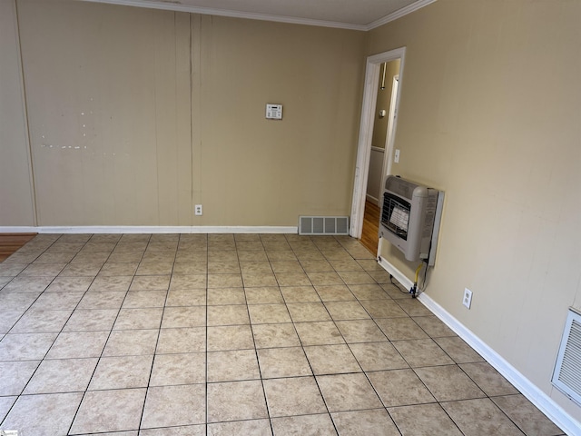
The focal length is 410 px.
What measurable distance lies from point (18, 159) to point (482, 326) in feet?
14.8

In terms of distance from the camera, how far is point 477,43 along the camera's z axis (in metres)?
2.67

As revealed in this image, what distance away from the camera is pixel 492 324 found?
254 cm

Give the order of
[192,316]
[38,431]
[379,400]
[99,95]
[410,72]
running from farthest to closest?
[99,95]
[410,72]
[192,316]
[379,400]
[38,431]

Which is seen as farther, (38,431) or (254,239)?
(254,239)

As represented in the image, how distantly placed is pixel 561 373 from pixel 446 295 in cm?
106

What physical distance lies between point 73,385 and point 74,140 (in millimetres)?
2935

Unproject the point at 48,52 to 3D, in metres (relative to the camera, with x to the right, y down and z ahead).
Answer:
(-2.39, -1.64, 4.00)

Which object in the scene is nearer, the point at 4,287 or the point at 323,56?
the point at 4,287

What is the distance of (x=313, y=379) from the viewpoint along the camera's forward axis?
2279 millimetres

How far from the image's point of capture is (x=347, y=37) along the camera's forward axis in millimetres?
4523

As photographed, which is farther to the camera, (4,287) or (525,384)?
(4,287)

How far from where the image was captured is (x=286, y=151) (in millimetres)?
4691

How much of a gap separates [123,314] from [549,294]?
2.63 m

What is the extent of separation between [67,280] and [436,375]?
9.42 feet

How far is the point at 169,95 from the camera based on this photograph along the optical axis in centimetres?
430

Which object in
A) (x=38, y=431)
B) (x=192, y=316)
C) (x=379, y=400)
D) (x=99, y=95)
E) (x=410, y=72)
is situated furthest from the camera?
(x=99, y=95)

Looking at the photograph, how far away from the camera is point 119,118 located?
14.0 feet

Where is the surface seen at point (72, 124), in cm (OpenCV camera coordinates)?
(-226, -96, 420)

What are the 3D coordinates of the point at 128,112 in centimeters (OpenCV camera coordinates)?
(-170, -111, 427)

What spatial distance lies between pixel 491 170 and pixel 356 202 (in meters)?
2.40

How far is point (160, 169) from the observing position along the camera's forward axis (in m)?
4.46

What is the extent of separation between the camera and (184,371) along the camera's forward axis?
7.46 ft
